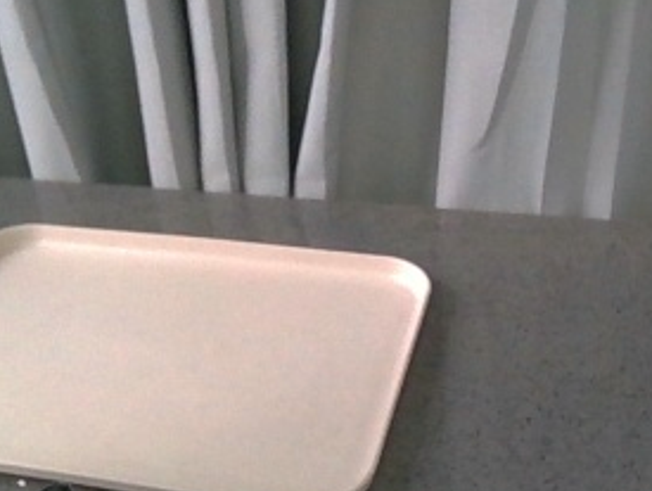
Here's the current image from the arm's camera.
**Next: the spot at pixel [335, 136] or the spot at pixel [522, 411], which is closer to the camera?**
The spot at pixel [522, 411]

**I need to know: is the spot at pixel [91, 366] over 110 centimeters from the camera?**
No

**Straight-line distance, the spot at pixel [91, 366] to the spot at pixel [261, 373]?**
9.7 centimeters

**Of the two, the spot at pixel [32, 257] and the spot at pixel [548, 477], which is closest to the camera?**
The spot at pixel [548, 477]

**depth check: the spot at pixel [261, 373] vs the spot at pixel [316, 202], which is farther**
The spot at pixel [316, 202]

**Next, the distance between the spot at pixel [316, 202] and the spot at pixel [335, 136].**
5.7 centimeters

**Tell me the distance between the spot at pixel [32, 257] and the spot at pixel [522, 411].**
35.5 centimeters

